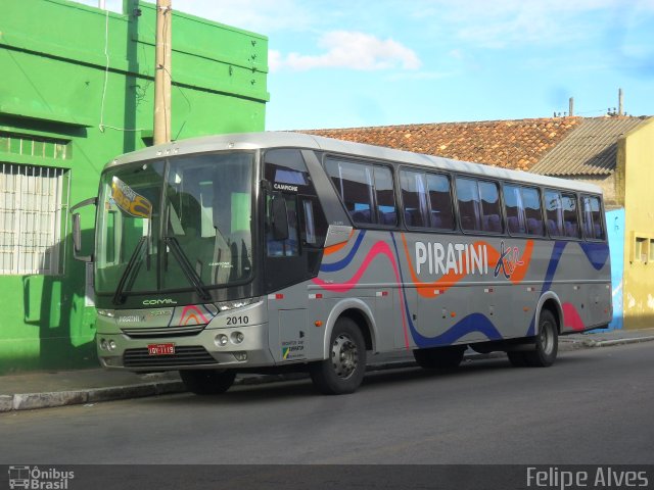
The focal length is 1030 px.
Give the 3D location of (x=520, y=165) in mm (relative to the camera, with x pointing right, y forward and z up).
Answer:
(6243, 33219, 2553)

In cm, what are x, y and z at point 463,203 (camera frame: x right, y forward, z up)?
(208, 1570, 63)

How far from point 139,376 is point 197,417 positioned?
3749 mm

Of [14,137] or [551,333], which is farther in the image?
[551,333]

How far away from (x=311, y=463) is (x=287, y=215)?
4.75m

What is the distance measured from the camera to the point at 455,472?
24.1 ft

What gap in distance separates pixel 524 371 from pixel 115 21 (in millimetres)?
8587

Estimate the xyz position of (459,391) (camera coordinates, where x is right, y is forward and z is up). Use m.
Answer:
(1.69, 13.17, -1.87)

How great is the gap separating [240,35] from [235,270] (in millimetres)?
7556

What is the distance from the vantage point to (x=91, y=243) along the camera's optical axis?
51.3 ft

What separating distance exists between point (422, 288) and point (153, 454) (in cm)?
697

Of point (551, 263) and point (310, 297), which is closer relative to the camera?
point (310, 297)

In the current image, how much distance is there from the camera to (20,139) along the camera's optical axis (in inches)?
576

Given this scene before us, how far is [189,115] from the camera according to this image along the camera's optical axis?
673 inches

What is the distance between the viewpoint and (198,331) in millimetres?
11633

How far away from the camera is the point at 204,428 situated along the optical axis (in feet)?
32.6

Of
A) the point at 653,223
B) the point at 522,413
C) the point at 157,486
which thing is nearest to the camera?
the point at 157,486

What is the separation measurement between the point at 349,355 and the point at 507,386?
2338 mm

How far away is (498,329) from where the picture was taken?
16.4 metres

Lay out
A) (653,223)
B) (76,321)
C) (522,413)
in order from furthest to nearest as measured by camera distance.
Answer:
(653,223), (76,321), (522,413)

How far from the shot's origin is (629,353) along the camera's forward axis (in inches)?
825

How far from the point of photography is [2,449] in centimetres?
867

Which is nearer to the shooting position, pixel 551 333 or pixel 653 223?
pixel 551 333
